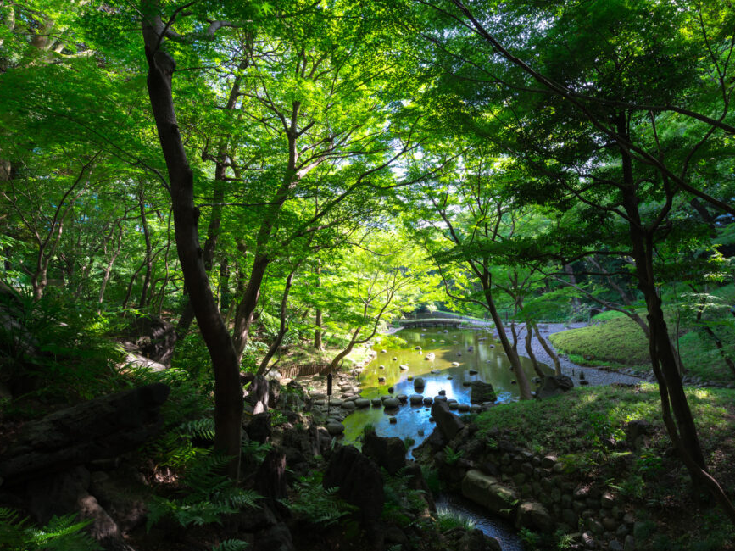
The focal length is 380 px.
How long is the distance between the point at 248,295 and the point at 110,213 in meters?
5.95

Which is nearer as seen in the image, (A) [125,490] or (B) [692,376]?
(A) [125,490]

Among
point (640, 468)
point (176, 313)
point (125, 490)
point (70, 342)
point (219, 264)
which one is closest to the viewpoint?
point (125, 490)

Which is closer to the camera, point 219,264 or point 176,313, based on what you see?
point 219,264

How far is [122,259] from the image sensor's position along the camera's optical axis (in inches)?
580

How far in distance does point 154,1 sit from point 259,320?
368 inches

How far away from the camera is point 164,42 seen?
14.4 feet

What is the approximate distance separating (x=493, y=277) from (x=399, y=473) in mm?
6811

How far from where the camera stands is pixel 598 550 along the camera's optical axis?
5.06m

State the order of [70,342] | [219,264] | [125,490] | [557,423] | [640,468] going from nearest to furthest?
1. [125,490]
2. [70,342]
3. [640,468]
4. [557,423]
5. [219,264]

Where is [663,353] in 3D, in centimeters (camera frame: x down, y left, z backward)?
(102, -390, -458)

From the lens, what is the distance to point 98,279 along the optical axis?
14.1 meters

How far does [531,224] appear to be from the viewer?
36.2ft

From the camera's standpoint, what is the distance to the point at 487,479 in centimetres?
711

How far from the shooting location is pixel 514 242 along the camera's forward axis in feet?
18.7

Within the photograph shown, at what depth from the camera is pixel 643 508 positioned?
5.07m

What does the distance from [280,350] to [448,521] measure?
10476mm

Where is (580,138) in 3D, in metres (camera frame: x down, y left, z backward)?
(-1.74, -2.74, -4.64)

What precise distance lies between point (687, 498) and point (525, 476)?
2623 mm

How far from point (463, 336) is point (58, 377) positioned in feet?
91.0

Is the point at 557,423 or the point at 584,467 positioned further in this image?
the point at 557,423

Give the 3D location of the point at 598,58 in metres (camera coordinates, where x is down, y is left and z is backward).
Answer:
(-2.47, -2.67, -4.16)

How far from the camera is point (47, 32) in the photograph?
32.8 feet
